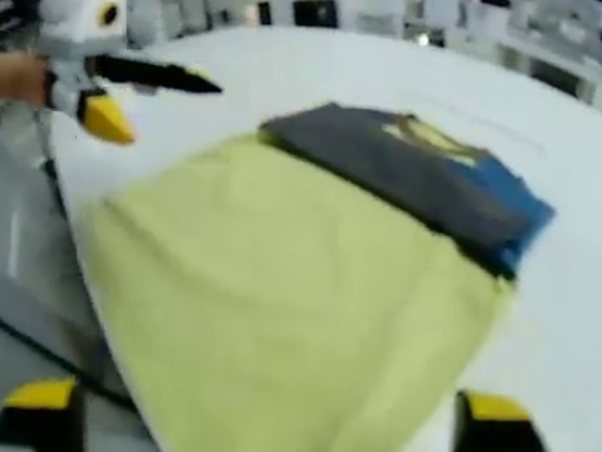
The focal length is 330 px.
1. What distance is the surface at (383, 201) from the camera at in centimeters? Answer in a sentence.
From where the picture was taken, the surface at (383, 201) is about 29.9 centimeters away.
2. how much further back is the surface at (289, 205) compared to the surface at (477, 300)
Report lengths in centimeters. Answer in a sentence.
The depth gap between the surface at (477, 300) and the farther surface at (289, 205) is 8.9 centimeters.
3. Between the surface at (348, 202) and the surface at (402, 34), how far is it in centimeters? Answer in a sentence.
The actual distance between the surface at (402, 34) and the surface at (348, 202) is close to 334.3 centimeters.
